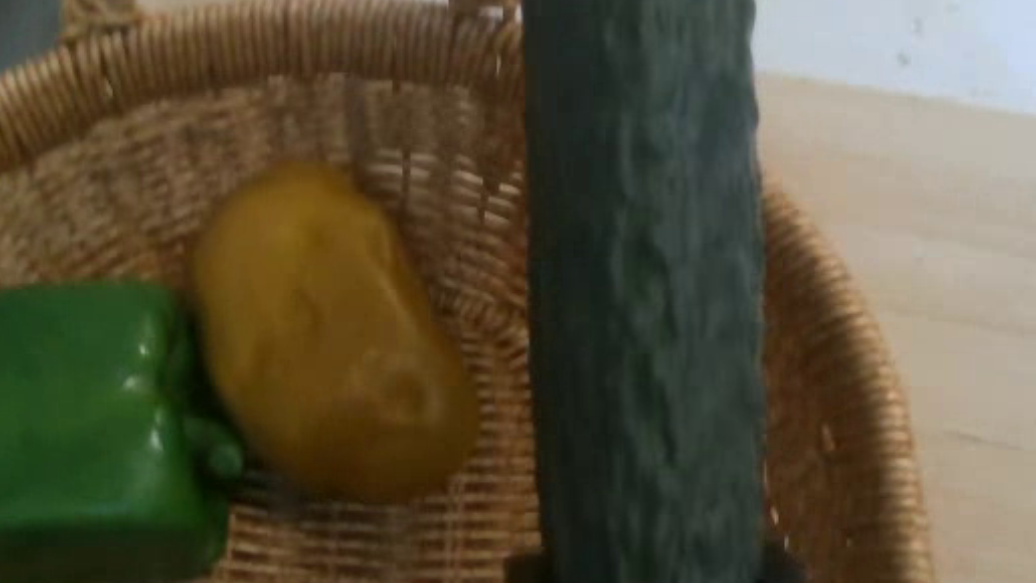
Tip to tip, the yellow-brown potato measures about 9 centimeters.
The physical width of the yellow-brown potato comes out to 6 centimeters.
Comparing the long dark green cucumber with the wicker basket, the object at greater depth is the wicker basket.
